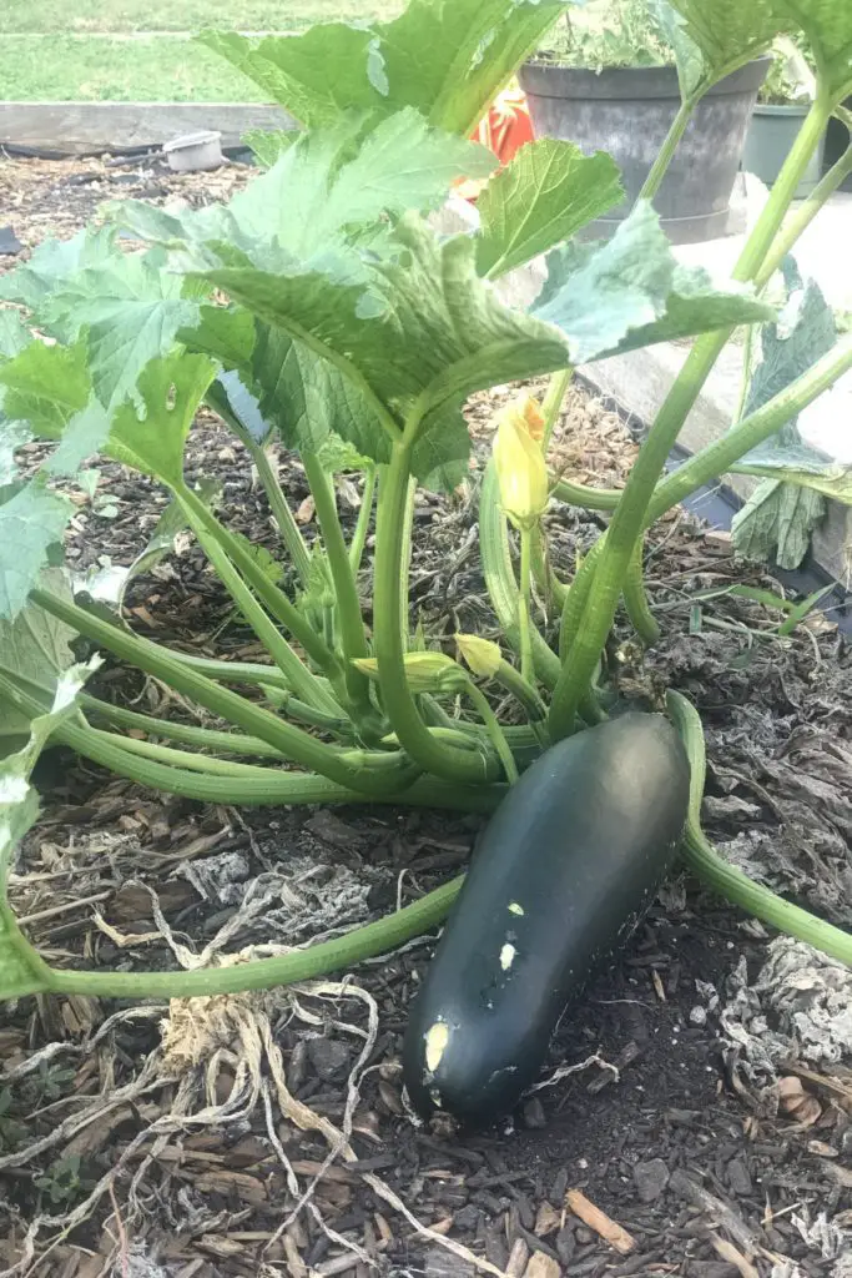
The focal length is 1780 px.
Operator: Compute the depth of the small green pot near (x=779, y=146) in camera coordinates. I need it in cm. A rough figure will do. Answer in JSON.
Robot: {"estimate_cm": 269}
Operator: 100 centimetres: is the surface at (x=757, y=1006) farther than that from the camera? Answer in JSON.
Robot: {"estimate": true}
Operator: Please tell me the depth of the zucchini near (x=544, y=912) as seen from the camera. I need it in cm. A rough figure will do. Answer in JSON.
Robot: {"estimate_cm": 128}
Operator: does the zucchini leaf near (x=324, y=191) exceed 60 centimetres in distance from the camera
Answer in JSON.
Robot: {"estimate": true}
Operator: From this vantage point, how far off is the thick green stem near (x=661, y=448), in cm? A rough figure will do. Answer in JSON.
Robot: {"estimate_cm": 127}
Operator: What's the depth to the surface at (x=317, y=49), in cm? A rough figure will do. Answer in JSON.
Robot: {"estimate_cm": 125}
